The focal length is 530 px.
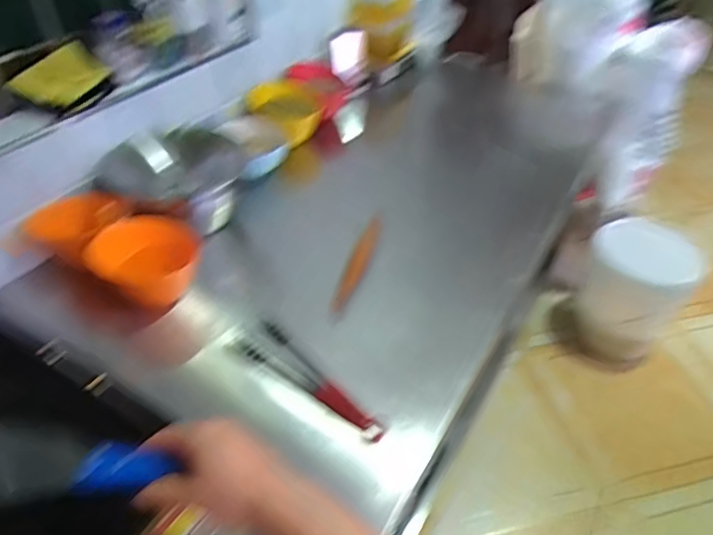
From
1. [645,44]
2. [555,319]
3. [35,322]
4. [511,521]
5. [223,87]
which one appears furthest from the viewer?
[555,319]

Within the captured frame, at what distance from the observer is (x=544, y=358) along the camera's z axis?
1833 mm

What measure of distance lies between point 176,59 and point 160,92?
0.263ft

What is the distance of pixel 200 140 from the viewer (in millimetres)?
1083

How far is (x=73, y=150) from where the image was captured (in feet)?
3.068

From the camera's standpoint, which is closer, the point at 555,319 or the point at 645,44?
the point at 645,44

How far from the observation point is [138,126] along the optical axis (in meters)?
1.063

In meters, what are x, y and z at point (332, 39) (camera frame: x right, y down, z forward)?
(-0.066, -0.634, 1.464)

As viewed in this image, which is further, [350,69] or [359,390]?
[350,69]

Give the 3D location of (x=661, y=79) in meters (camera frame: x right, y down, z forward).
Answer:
(0.919, -0.568, 1.591)

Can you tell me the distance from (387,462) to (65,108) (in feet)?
2.632

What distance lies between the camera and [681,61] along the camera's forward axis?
1.552 m

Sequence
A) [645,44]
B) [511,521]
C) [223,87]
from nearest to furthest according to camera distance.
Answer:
[223,87], [511,521], [645,44]

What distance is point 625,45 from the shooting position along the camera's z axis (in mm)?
1598

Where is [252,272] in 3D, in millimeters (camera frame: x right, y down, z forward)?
(-236, 11, 1195)

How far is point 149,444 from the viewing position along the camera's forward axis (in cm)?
43.2

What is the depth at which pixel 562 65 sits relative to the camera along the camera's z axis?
167.9 centimetres

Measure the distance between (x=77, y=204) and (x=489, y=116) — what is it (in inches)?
49.59

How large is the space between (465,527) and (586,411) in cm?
68.2

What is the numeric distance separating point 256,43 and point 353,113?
345mm

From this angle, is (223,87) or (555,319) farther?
(555,319)

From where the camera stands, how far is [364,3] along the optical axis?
1.454 meters

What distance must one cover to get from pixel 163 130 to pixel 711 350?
2033 mm
